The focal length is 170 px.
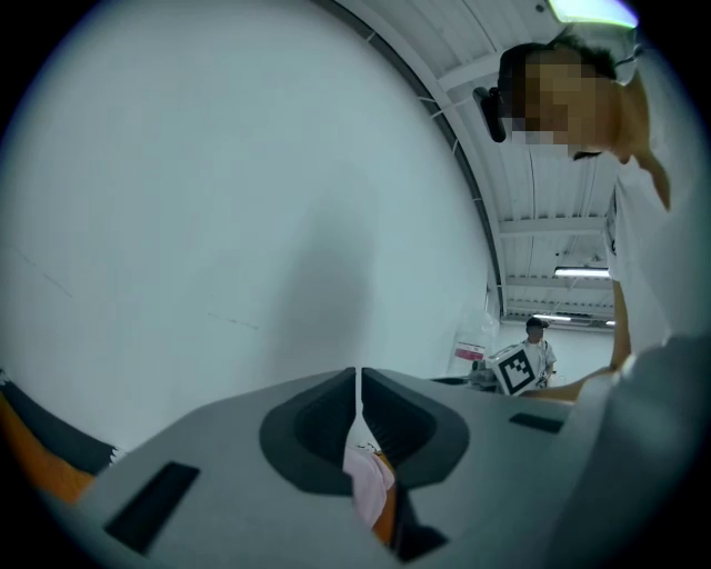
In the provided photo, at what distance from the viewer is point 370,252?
0.471 metres

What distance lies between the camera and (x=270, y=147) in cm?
28.2

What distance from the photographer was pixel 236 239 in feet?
0.852

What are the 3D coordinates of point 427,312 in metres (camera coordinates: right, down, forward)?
(0.315, 0.128, 0.704)

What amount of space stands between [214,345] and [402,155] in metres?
0.868

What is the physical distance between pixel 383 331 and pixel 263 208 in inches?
18.15

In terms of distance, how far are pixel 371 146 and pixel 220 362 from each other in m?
0.721

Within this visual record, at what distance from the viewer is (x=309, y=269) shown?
0.354 meters

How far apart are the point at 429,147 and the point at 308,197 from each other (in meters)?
0.924

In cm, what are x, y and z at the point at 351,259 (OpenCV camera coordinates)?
(-1.1, -6.3, 42.7)

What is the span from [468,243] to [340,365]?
1.335 m

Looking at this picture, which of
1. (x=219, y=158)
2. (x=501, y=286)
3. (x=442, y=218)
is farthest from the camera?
(x=501, y=286)

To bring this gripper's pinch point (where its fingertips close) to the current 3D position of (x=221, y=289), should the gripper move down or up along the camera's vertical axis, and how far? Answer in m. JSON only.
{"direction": "up", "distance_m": 0.044}

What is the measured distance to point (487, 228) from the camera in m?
1.747

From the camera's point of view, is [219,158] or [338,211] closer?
[219,158]

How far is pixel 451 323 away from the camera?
931 millimetres

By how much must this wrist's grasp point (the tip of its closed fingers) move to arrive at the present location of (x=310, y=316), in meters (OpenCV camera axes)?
(-0.107, 0.017, 0.246)

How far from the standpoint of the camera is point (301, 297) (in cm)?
34.3

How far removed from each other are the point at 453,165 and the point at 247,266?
1559 millimetres

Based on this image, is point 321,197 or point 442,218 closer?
point 321,197

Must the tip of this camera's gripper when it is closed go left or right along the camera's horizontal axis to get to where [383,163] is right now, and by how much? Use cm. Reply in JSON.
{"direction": "right", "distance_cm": 9.0}

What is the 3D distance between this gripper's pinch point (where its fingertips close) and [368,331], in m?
0.370

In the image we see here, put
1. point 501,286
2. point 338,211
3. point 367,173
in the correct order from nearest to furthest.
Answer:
point 338,211 → point 367,173 → point 501,286

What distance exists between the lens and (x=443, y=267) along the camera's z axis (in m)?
0.823

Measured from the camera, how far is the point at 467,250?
3.794 ft

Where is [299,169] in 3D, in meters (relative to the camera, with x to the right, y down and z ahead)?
(-0.129, -0.262, 0.329)

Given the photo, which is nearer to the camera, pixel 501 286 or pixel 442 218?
pixel 442 218
